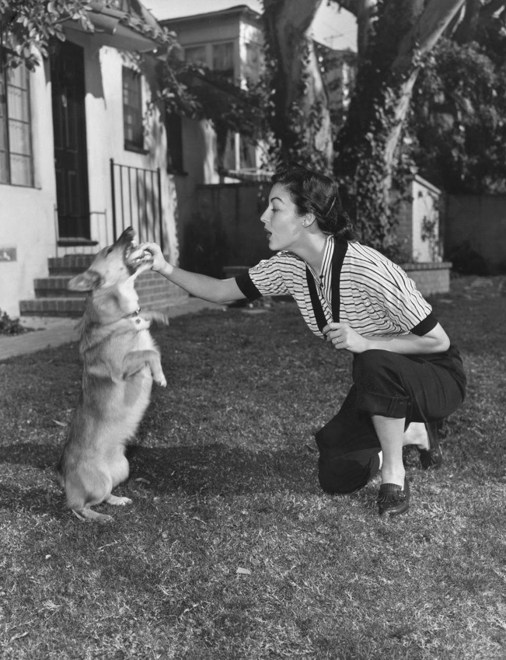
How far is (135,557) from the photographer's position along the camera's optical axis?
3139mm

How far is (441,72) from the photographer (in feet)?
60.8

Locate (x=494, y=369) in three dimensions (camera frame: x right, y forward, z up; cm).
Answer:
(238, 670, -39)

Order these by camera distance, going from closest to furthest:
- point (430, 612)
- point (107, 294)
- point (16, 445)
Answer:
point (430, 612) < point (107, 294) < point (16, 445)

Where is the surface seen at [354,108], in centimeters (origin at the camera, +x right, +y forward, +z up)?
(200, 1330, 432)

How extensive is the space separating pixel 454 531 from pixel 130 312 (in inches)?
81.6

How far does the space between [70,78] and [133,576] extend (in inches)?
402

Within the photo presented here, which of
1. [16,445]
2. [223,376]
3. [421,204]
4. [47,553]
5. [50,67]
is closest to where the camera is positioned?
[47,553]

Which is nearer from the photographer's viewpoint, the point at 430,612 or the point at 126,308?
the point at 430,612

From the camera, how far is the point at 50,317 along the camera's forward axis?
10.2m

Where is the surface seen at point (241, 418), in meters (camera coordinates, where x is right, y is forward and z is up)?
(-0.09, 5.16, -0.67)

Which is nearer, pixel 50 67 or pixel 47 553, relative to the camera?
pixel 47 553

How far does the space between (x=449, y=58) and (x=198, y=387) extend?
51.4 feet

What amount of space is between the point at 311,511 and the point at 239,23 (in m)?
17.2

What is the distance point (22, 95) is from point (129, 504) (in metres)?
8.46

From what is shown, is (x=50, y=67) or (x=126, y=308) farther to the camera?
(x=50, y=67)

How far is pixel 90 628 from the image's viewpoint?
260cm

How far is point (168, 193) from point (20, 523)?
1143 cm

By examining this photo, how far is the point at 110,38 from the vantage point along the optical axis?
1163 cm

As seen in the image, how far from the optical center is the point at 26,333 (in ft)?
29.5

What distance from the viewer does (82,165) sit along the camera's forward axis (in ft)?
38.5

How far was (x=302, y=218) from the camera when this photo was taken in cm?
353

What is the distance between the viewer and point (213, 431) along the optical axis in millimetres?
4887
